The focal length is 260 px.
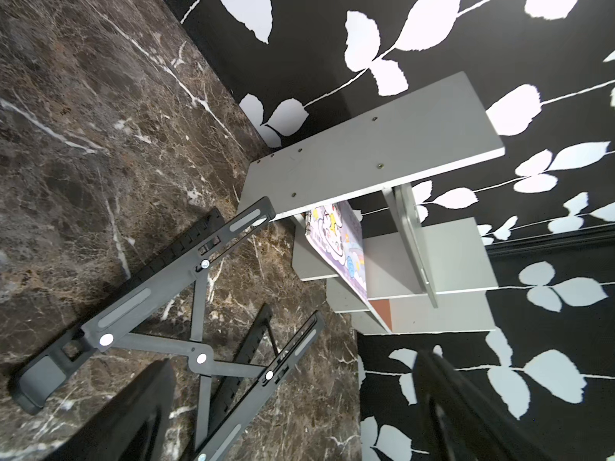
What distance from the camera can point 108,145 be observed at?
26.2cm

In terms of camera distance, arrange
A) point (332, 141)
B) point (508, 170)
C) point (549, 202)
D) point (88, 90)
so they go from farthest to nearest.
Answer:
point (549, 202) → point (508, 170) → point (332, 141) → point (88, 90)

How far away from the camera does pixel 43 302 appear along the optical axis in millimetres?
193

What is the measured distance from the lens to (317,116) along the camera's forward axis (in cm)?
56.4

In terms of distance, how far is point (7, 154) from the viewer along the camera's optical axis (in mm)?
188

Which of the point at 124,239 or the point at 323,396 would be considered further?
the point at 323,396

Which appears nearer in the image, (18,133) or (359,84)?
(18,133)

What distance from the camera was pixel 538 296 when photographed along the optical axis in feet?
2.577

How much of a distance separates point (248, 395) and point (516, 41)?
2.104 feet

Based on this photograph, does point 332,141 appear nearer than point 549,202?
Yes

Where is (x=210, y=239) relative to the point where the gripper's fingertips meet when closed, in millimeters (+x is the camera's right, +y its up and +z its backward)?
(-98, 39, -175)

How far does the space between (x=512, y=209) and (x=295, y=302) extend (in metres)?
0.643

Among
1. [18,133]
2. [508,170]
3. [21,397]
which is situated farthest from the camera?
[508,170]

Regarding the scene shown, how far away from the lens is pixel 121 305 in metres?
0.216

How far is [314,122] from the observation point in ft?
1.882

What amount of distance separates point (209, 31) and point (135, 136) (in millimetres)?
275

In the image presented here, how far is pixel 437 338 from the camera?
84.2 centimetres

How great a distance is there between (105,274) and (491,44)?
636mm

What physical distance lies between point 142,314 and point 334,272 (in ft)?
1.156

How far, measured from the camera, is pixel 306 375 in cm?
53.7

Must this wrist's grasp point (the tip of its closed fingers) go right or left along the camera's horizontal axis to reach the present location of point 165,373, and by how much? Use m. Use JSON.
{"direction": "left", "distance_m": 0.039}

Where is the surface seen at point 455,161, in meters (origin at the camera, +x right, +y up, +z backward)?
(0.155, 0.069, -0.287)

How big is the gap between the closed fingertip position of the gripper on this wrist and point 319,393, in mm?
554

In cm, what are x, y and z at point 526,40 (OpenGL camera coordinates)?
(35.2, 28.9, -44.3)

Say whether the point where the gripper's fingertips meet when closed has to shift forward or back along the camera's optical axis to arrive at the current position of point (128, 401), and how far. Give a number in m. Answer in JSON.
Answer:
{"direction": "back", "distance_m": 0.027}

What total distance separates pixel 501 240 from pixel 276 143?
751 mm

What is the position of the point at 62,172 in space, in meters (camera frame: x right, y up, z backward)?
(-0.228, 0.050, -0.220)
